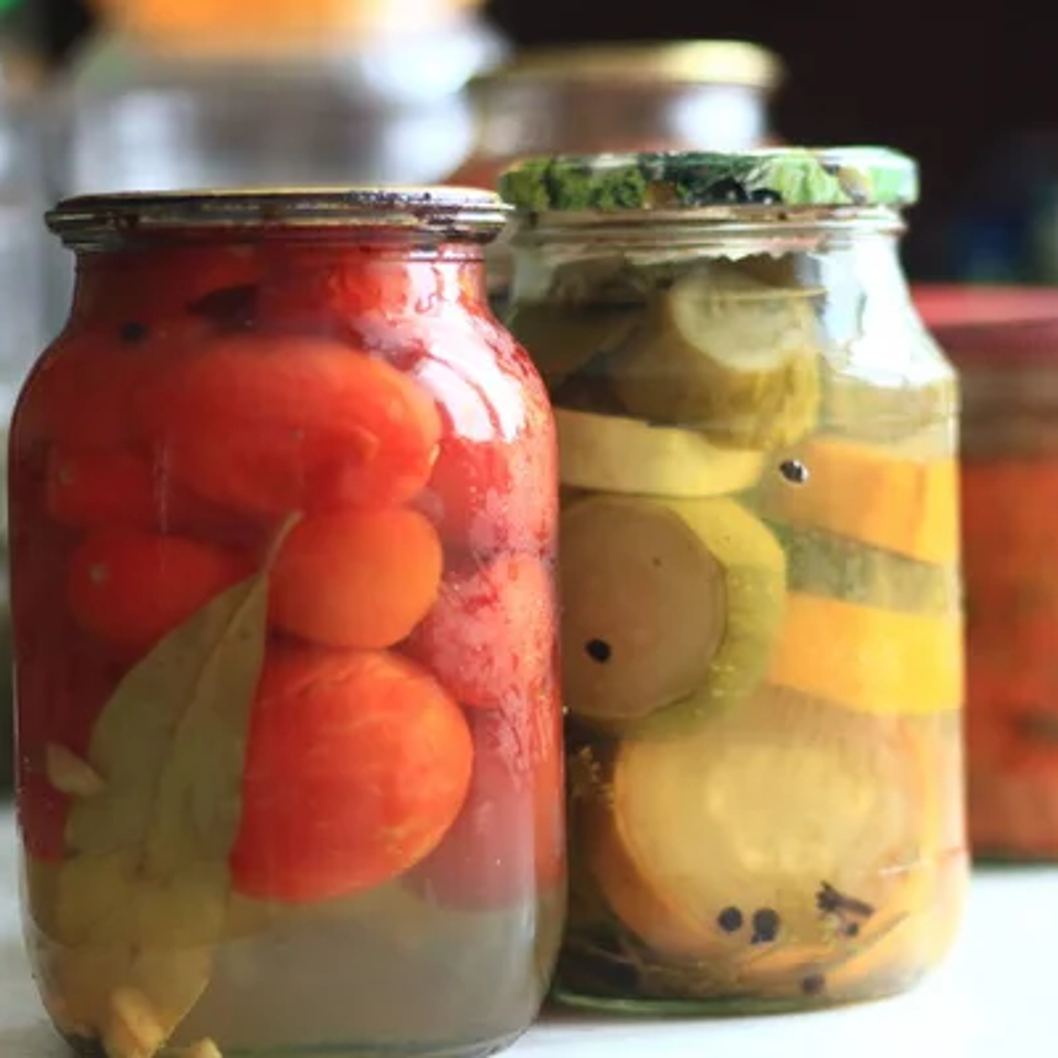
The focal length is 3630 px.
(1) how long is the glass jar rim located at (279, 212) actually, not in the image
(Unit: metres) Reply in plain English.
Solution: Probably 0.088 metres.
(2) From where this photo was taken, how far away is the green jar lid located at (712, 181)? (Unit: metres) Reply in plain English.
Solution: 0.737 metres from the camera.
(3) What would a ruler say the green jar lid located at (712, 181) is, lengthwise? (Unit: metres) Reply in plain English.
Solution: It comes to about 0.085 metres.
